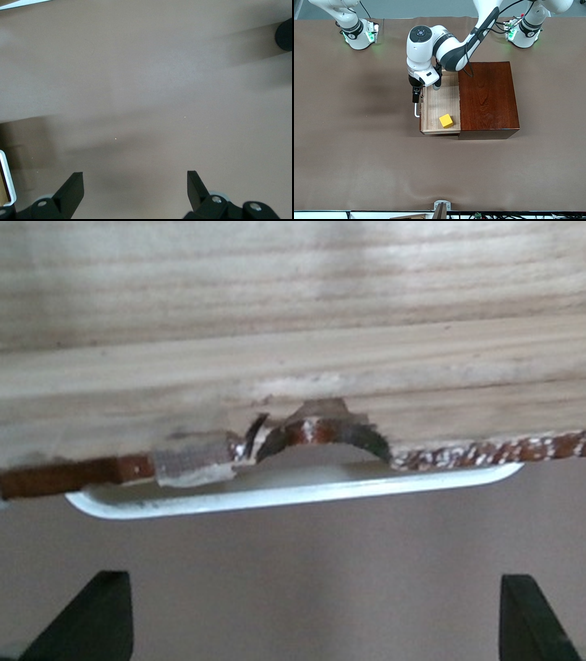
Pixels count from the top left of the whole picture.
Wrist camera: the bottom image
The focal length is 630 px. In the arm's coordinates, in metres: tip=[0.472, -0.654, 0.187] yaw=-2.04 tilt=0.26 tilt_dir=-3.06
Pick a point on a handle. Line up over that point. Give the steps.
Handle: at (301, 492)
Where the gripper would land: (301, 498)
Gap right in the image ≈ 0.001 m
Gap up in the image ≈ 0.003 m
Image right, in the arm's axes = (cos(yaw), sin(yaw)) = (cos(-2.04), sin(-2.04)) = (-0.452, -0.892)
Image up, in the arm's axes = (-sin(yaw), cos(yaw)) = (0.892, -0.452)
Move = gap right · image right + gap up · image up = 0.001 · (-0.452, -0.892) + 0.003 · (0.892, -0.452) = (0.002, -0.002) m
Target = tip + move = (0.472, -0.654) + (0.002, -0.002) = (0.474, -0.656) m
Length of the move = √(0.002² + (-0.002)²) = 0.003 m
Lined up before moving (within 0.02 m)? 0.003 < 0.02, so yes
